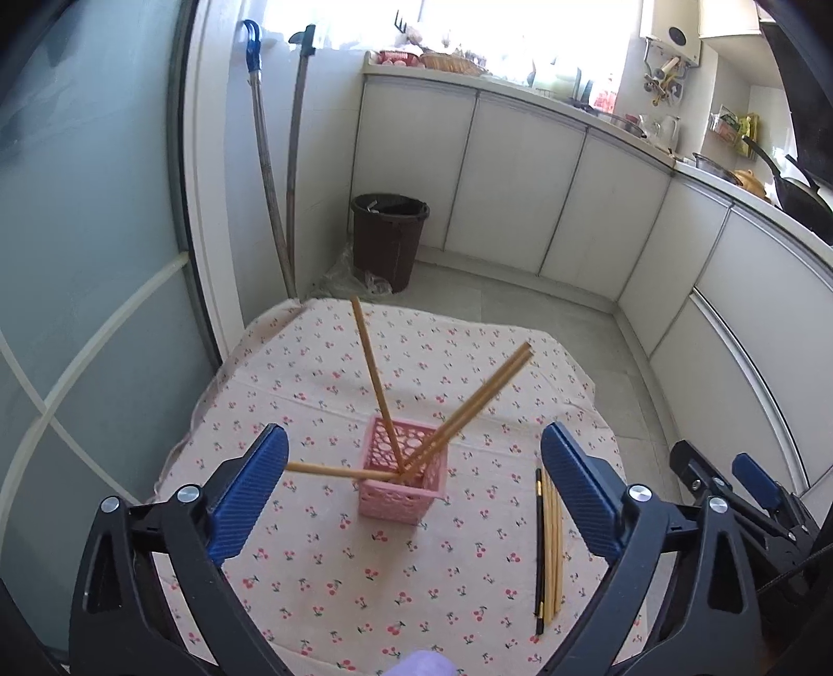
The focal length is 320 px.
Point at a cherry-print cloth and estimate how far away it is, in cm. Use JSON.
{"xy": [342, 590], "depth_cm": 23.6}
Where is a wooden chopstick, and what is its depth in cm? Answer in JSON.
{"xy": [357, 306], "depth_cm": 27.4}
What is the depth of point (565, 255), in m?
1.138
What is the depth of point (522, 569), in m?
0.273
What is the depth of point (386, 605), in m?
0.231
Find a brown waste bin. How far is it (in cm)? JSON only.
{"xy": [389, 221], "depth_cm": 89.8}
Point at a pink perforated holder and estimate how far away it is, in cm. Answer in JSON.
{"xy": [400, 503], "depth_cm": 27.0}
